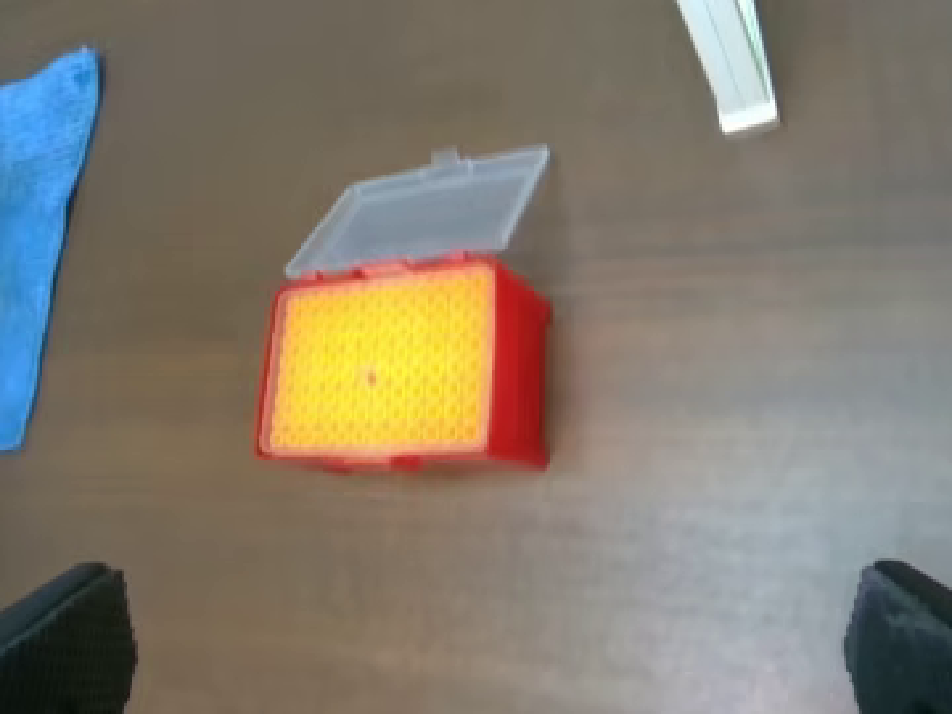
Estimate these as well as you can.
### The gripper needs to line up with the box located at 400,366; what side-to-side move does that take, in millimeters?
42mm to the left or so.

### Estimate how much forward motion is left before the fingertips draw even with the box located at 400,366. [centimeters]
24.2cm ahead.

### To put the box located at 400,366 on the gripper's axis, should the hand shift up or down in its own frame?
The gripper should go down.

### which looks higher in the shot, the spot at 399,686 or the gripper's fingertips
In the shot, the gripper's fingertips appear higher than the spot at 399,686.

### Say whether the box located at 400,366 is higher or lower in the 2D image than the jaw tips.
The box located at 400,366 is higher in the 2D image.

